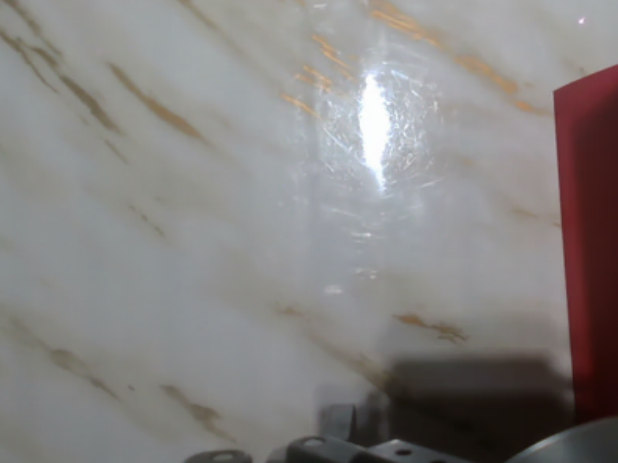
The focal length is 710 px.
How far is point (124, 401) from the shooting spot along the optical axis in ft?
1.450

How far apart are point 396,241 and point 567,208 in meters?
0.104

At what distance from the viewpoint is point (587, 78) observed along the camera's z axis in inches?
14.90

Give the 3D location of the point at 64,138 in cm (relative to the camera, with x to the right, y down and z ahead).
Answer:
(-14.5, -5.6, 44.4)

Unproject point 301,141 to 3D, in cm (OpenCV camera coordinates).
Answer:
(-0.5, -5.4, 42.9)

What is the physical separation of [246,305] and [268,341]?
0.026m

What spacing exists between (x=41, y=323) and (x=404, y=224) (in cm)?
22.7

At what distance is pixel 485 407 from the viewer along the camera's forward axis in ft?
1.373

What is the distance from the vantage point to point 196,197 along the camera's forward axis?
436 mm

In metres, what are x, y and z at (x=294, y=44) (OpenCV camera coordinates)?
(-0.008, -0.112, 0.429)

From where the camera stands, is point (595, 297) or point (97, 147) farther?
point (97, 147)

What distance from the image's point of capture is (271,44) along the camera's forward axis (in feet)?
1.413

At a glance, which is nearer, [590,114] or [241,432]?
[590,114]

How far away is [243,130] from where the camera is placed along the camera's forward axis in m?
0.433

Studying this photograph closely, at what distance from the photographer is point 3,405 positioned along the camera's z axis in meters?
0.450

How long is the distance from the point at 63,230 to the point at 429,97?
234 millimetres

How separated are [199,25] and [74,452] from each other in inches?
10.56

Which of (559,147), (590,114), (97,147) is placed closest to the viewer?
(590,114)

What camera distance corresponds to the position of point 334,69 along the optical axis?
427 mm

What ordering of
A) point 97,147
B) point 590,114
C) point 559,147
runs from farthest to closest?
point 97,147 > point 559,147 > point 590,114

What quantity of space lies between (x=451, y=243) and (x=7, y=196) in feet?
0.881

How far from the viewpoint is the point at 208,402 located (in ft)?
1.432
